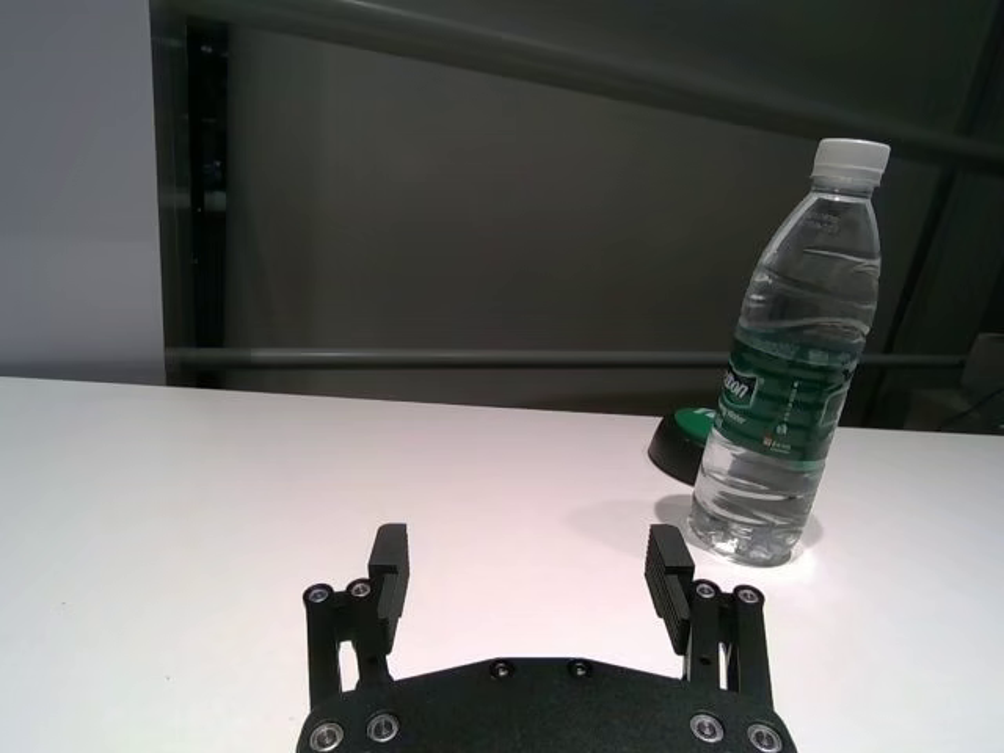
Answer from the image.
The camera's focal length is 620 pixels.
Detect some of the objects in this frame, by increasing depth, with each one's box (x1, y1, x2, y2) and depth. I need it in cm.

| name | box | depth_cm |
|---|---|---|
| clear plastic water bottle | [690, 140, 889, 566] | 28.3 |
| green and black button | [648, 408, 715, 485] | 41.8 |

